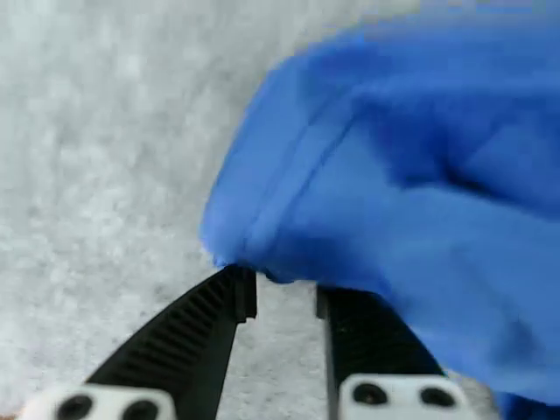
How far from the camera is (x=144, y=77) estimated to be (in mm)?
90

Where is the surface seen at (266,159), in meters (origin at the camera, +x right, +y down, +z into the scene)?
(-0.001, -0.011, 0.096)

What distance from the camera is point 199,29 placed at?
8.3 cm

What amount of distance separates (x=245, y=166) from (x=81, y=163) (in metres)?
0.045

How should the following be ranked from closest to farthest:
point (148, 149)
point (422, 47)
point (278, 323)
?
1. point (422, 47)
2. point (148, 149)
3. point (278, 323)

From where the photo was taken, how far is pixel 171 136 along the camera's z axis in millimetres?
99

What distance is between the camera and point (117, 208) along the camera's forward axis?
11.6 centimetres

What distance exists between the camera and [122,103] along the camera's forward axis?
3.72 inches

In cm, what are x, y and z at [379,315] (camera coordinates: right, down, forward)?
(2.8, 2.8, 10.2)

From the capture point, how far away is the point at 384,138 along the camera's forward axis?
9.1 cm

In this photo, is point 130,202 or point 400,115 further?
point 130,202

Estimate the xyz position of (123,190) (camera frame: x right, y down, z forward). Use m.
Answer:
(-0.041, -0.004, 0.111)

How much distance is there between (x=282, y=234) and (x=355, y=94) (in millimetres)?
43

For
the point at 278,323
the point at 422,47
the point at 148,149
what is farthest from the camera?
the point at 278,323

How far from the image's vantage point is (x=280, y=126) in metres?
0.090

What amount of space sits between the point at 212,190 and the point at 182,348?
1.60 inches

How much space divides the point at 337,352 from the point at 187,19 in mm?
77

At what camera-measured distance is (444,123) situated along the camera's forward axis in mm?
88

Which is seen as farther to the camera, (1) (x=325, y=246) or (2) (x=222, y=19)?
(1) (x=325, y=246)

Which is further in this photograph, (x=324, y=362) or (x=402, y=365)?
(x=324, y=362)

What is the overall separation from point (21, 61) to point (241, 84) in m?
0.049

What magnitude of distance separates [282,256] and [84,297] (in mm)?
79

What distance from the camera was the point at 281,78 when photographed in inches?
3.39
